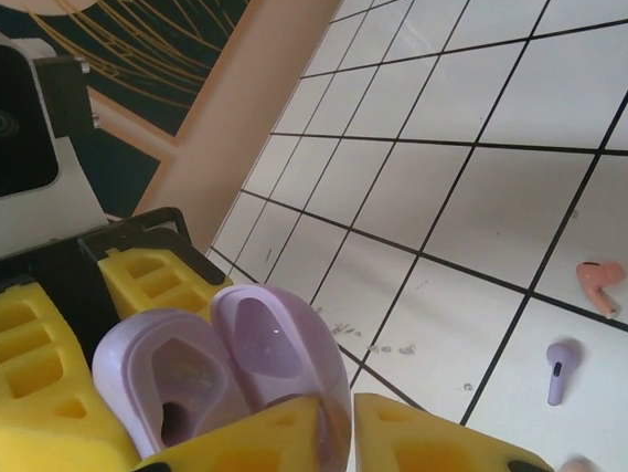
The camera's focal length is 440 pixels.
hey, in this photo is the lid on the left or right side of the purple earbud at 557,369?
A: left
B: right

A: left

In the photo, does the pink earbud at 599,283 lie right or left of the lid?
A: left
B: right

B: right

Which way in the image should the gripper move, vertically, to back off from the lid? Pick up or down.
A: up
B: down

B: down

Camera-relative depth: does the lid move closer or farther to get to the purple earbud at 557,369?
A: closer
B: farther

B: farther

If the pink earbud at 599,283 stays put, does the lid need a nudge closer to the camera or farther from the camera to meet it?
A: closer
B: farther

B: farther

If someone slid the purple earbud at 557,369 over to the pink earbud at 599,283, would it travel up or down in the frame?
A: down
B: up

B: up

